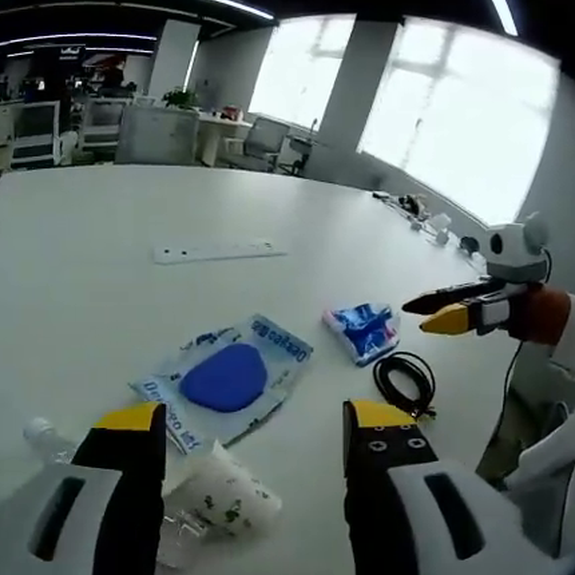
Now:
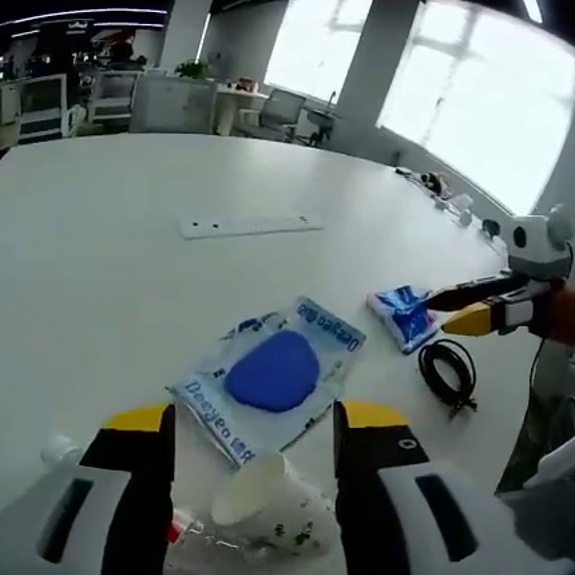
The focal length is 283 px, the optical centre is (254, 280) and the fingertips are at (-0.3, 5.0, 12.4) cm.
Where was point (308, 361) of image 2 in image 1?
[257, 370]
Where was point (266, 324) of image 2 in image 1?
[221, 338]
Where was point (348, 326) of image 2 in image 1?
[296, 340]
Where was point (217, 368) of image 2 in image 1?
[173, 372]
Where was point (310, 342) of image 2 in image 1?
[261, 354]
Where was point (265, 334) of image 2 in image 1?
[219, 346]
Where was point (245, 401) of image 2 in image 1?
[197, 401]
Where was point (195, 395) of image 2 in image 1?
[152, 392]
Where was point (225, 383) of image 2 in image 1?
[180, 385]
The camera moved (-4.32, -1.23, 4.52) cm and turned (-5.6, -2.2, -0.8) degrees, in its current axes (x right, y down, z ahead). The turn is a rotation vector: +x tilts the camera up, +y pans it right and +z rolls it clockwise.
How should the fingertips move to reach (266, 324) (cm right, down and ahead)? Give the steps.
In image 1: (221, 338)
Lens distortion: small
Corrected for the turn = (221, 338) rotated by (5.6, 2.2, 0.8) degrees = (232, 309)
Shift in x = 232 − 266 = -34 px
Pixels from centre = 232 − 254 = -22 px
Depth = (focal length × move right − pixels from centre × move ahead) / shift = (283 × (-4.32) − (-22) × 4.52) / (-34) = (-1222.56 − (-99.44)) / (-34) = -1123.12 / (-34) = 33.0 cm
Right of the camera = (x − centre x) × depth / focal length = (266 − 254) × 33.0 / 283 = 1.4 cm
Down from the camera = (y − centre y) × depth / focal length = (324 − 280) × 33.0 / 283 = 5.1 cm
Offset = (right, down, depth) − fingertips = (1.4, 5.1, 33.0) − (-0.3, 5.0, 12.4) = (1.7, 0.1, 20.6) cm
Would the fingertips close on that exact spot? no
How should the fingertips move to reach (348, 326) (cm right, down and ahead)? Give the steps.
In image 1: (296, 340)
Lens distortion: too large to triangulate
Depth ≈ 32.3 cm
Right of the camera ≈ 11.2 cm
Down from the camera ≈ 5.5 cm
Offset = (right, down, depth) − fingertips = (11.2, 5.5, 32.3) − (-0.3, 5.0, 12.4) = (11.5, 0.5, 19.9) cm
Would the fingertips close on that exact spot? no
